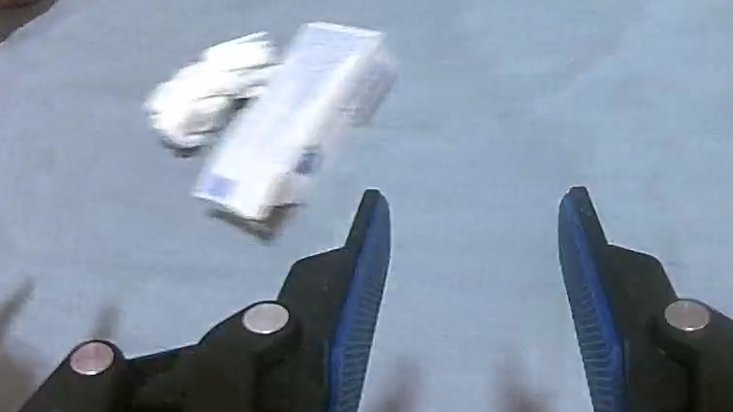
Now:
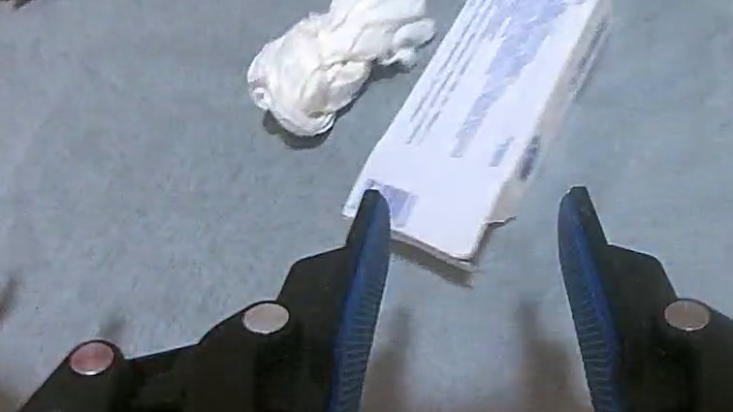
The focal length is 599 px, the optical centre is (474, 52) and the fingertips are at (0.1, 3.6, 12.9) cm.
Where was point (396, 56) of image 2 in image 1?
[250, 92]
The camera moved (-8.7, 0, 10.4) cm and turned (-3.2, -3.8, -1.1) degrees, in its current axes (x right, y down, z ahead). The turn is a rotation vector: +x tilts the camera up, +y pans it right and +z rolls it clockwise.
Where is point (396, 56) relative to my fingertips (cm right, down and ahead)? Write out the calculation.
In image 1: (250, 92)
Lens distortion: too large to triangulate
Depth ≈ 28.5 cm
Right of the camera = (x − centre x) × depth ÷ focal length = (396 − 474) × 28.5 ÷ 599 = -3.7 cm
Down from the camera = (y − centre y) × depth ÷ focal length = (56 − 52) × 28.5 ÷ 599 = 0.2 cm
From the fingertips = (right, down, depth) − fingertips = (-3.7, 0.2, 28.5) − (0.1, 3.6, 12.9) = (-3.8, -3.4, 15.6) cm
Would closing now pinch that exact spot? no
